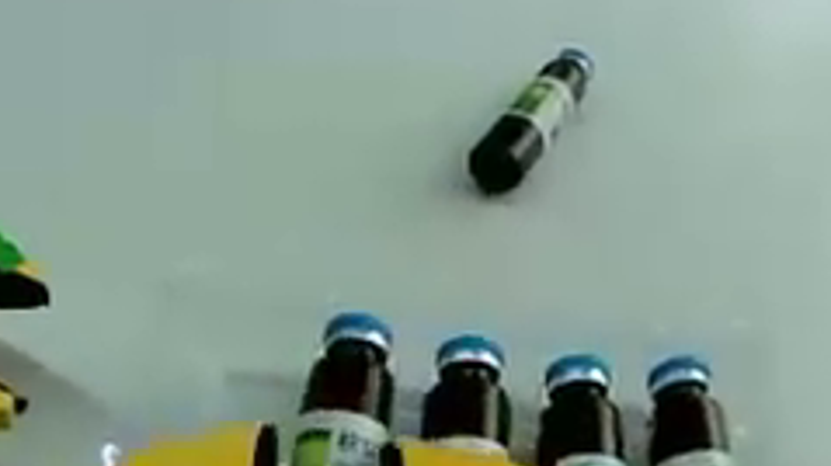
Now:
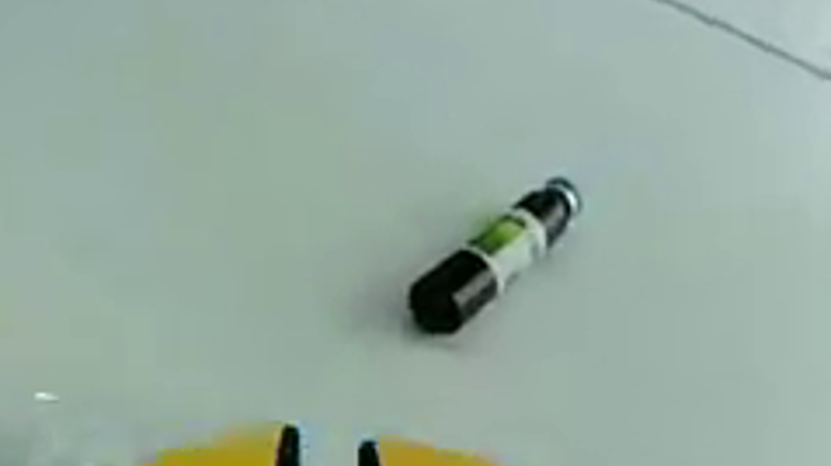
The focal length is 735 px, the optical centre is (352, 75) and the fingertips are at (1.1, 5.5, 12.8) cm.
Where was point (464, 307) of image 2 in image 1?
[521, 160]
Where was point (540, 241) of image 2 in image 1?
[568, 99]
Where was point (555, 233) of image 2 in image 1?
[578, 93]
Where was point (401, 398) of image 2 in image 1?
[486, 249]
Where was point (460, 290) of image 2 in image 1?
[514, 145]
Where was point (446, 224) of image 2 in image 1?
[479, 101]
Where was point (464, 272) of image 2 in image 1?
[512, 133]
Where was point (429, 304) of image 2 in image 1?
[488, 165]
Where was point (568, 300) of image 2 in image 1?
[604, 149]
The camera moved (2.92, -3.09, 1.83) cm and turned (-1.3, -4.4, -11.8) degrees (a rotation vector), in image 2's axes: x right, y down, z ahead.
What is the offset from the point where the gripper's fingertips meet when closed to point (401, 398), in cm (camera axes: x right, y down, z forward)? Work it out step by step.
In image 1: (486, 249)
Lens distortion: too large to triangulate
Estimated depth ~ 17.6 cm
Right of the camera ~ 1.3 cm
Down from the camera ~ 8.3 cm
Offset = (right, down, depth) - fingertips = (1.3, 8.3, 17.6) - (1.1, 5.5, 12.8) = (0.2, 2.8, 4.8) cm
Between the fingers? no
